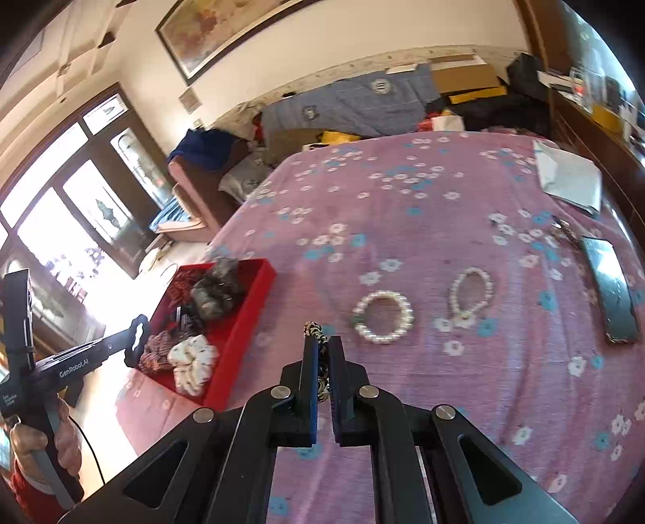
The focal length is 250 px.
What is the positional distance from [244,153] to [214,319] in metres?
1.955

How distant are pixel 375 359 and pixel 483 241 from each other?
21.3cm

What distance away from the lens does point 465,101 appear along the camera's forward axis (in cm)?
80.6

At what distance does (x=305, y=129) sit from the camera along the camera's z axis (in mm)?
1589

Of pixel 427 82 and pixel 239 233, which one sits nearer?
pixel 239 233

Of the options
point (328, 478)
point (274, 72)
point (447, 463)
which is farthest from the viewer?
point (274, 72)

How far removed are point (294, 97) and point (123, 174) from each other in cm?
270.6

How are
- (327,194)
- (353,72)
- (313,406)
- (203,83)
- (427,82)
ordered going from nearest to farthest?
(313,406), (327,194), (427,82), (353,72), (203,83)

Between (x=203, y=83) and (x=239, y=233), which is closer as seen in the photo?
(x=239, y=233)

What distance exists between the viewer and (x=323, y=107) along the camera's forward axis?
1448 mm

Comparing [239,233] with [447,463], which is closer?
[447,463]

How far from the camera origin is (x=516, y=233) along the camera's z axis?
259 millimetres

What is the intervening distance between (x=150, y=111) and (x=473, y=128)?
3.811m

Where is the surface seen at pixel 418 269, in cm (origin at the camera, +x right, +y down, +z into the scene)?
(12.6, -1.1, 29.6)

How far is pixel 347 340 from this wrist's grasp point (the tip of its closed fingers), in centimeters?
15.3

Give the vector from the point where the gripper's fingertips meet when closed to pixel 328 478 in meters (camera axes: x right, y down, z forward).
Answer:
(0.008, 0.154, 0.049)

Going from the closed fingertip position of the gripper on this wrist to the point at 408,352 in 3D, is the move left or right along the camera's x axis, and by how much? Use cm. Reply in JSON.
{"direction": "right", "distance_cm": 9.2}

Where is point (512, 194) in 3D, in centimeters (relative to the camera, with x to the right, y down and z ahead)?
(32.3, -13.9, 30.1)

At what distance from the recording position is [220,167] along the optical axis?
1696 millimetres

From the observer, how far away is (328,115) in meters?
1.459

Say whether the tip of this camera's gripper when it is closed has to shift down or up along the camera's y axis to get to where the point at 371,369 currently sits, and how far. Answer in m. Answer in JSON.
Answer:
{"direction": "down", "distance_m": 0.058}

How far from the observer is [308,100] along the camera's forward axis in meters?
1.491

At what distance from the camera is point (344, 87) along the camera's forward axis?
1310 millimetres

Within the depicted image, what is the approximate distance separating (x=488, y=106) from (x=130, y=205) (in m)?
3.969

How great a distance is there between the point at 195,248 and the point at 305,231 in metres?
2.401

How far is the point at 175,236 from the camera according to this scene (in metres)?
2.623

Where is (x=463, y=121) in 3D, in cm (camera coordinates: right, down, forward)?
(65.8, -71.1, 81.5)
